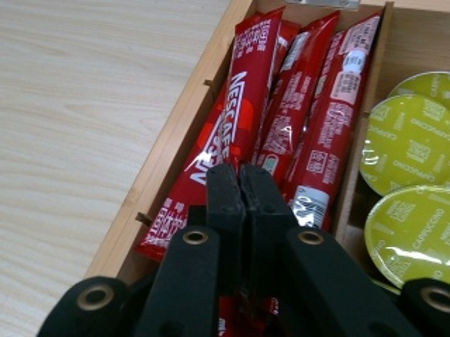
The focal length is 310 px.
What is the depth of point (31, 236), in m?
0.206
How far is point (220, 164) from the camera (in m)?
0.108
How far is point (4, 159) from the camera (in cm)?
24.2
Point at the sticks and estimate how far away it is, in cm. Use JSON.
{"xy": [304, 106], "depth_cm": 14.0}
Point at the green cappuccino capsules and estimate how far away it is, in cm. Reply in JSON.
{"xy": [412, 143], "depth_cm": 14.7}
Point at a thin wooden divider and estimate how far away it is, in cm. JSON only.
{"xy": [362, 132], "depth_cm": 12.3}
